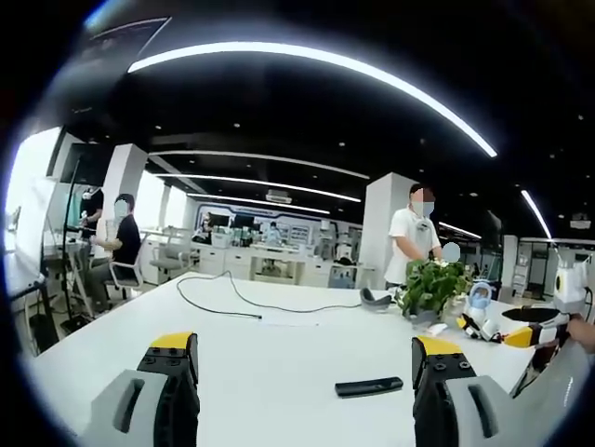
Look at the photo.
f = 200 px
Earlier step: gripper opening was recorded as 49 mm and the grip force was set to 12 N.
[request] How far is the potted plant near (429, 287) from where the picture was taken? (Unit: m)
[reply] 0.70 m
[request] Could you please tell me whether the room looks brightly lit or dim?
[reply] Brightly lit
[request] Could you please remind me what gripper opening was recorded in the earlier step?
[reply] 49 mm
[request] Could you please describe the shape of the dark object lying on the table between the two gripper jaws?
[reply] It is long, thin and roughly rectangular.
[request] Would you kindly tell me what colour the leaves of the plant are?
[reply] The leaves of the plant are green.
